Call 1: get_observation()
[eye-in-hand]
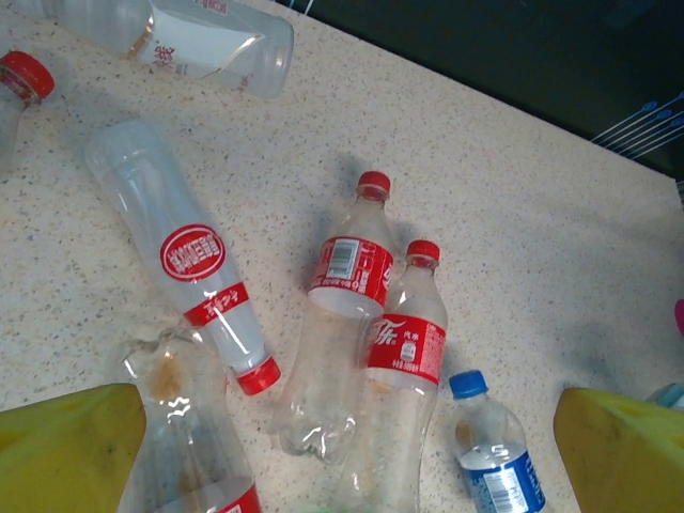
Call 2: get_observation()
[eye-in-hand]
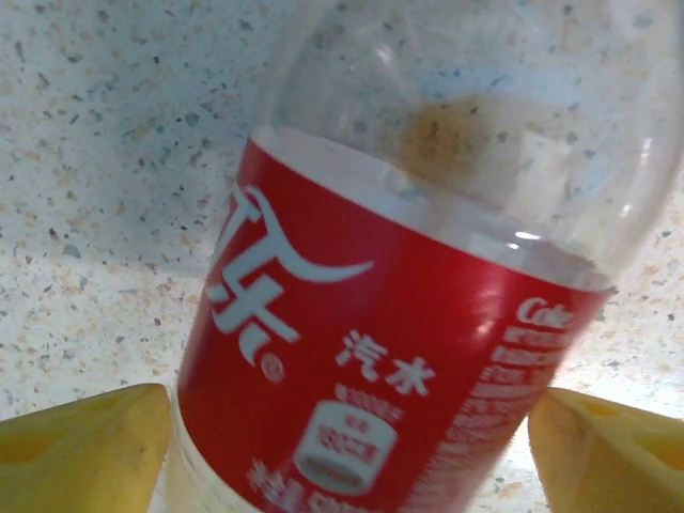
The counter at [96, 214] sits 0.12 m from the camera.
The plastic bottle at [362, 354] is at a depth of 0.06 m.
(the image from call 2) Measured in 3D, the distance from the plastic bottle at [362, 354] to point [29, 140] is 0.11 m.
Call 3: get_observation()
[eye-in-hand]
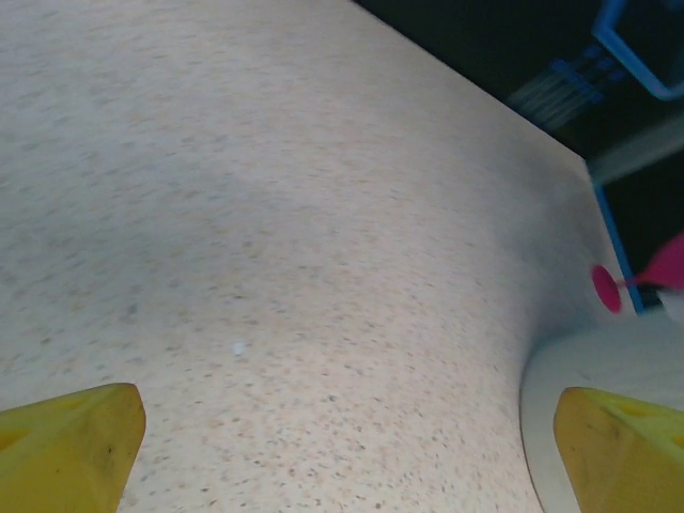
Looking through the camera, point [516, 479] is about 0.35 m away.
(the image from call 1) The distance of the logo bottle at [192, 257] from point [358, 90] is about 0.29 m.
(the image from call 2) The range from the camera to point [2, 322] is 0.13 m.
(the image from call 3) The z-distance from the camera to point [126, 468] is 0.09 m.
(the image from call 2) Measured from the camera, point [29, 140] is 0.11 m away.
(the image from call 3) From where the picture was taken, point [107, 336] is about 0.21 m away.
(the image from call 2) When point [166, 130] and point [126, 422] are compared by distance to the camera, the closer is point [126, 422].
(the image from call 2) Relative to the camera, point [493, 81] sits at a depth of 0.09 m.
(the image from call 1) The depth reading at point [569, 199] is 0.58 m.
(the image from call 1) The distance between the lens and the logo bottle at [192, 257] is 0.27 m.
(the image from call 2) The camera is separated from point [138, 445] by 0.08 m.
